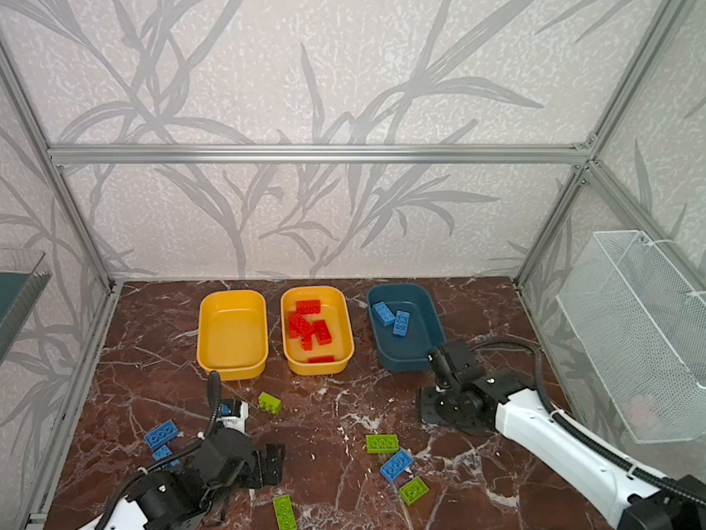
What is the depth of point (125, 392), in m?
1.01
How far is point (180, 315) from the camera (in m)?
1.16
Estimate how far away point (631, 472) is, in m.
0.46
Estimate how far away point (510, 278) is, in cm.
125.5
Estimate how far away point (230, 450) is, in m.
0.59
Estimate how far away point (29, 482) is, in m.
0.92
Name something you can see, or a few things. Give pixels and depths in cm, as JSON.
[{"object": "red lego", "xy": [295, 321], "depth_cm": 107.4}, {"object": "blue lego beside red pair", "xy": [387, 317], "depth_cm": 112.5}, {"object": "red lego", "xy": [321, 328], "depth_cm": 109.9}, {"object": "red lego", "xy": [310, 306], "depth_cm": 114.6}, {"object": "white wire mesh basket", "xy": [662, 379], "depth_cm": 78.1}, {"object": "green lego", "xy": [413, 490], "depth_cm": 85.0}]
